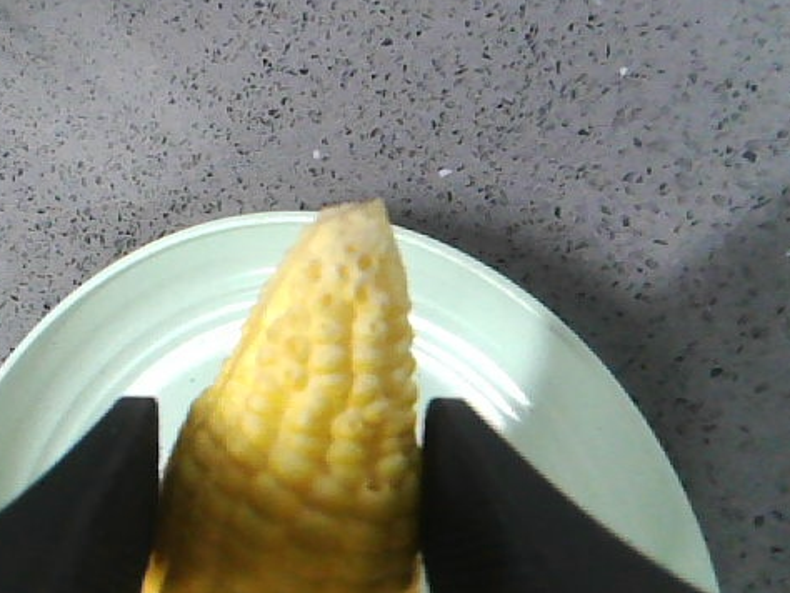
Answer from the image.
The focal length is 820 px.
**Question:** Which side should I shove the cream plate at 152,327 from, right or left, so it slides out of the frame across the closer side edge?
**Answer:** right

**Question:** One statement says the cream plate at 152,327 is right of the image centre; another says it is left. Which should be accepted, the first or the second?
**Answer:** the second

